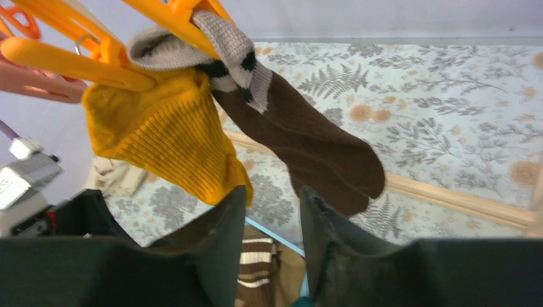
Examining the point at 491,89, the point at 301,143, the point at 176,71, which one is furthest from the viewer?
the point at 491,89

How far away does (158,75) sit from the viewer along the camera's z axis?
0.479ft

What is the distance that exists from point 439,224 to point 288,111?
34.1cm

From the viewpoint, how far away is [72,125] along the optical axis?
71.8 centimetres

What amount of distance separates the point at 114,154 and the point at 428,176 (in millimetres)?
424

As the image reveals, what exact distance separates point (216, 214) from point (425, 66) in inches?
21.73

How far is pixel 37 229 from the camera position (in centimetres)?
26.1

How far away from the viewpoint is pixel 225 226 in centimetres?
9.0

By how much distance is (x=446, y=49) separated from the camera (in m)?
0.514

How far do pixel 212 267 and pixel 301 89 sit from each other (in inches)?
23.19

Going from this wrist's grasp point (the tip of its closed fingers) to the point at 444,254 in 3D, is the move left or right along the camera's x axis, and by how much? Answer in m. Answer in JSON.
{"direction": "right", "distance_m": 0.021}

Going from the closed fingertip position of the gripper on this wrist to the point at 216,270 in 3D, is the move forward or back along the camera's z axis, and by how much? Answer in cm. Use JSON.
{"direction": "back", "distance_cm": 7.3}

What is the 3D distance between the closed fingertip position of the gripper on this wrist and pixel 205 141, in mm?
66

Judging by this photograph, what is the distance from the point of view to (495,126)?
1.362ft

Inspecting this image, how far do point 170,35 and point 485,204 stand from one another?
39.1 cm

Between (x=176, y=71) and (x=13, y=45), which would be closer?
(x=13, y=45)

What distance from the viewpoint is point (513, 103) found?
41.9 cm

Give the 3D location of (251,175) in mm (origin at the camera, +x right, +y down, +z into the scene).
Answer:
(-47, 39, 573)

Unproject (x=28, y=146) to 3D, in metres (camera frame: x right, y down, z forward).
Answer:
(-0.228, -0.010, 0.254)

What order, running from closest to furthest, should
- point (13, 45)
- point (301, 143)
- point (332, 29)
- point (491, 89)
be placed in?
1. point (13, 45)
2. point (301, 143)
3. point (491, 89)
4. point (332, 29)

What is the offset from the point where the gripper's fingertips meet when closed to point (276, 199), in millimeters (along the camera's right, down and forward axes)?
(6, 62, 372)

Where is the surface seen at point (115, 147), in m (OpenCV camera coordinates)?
(-0.091, -0.005, 0.157)

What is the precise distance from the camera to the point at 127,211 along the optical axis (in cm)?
68.9

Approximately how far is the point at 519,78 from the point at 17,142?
25.94 inches

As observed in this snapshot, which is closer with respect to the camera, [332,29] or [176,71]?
[176,71]

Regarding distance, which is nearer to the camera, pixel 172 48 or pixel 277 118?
pixel 172 48

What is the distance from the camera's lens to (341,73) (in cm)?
59.8
